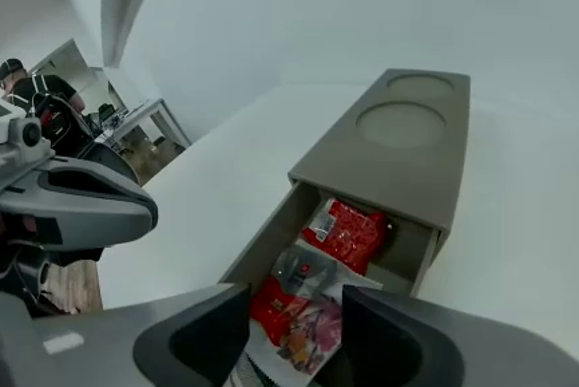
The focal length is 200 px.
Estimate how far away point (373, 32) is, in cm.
31.4
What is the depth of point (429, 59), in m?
0.28
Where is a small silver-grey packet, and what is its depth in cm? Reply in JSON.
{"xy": [301, 273], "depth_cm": 14.4}
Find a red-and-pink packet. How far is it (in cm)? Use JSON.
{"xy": [301, 332], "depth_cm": 11.4}
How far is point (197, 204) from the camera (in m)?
0.28
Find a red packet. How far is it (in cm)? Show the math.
Location: (344, 236)
Endpoints: (317, 212), (379, 249)
Apparent span = √((379 − 317)² + (249 − 212)²) = 72 px
Actual span ≈ 5.9 cm
Distance = focal length × actual span ÷ apparent span = 200 × 5.9 ÷ 72 = 16.4 cm
